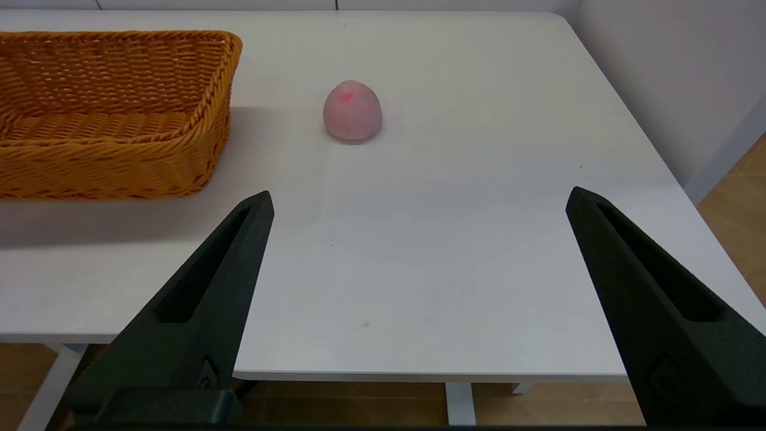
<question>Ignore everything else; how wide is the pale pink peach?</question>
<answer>Around 2.4in</answer>
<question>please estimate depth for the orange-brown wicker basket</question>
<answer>Around 17.3in</answer>
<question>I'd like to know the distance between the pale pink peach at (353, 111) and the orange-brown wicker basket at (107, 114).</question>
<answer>Around 11.6in</answer>
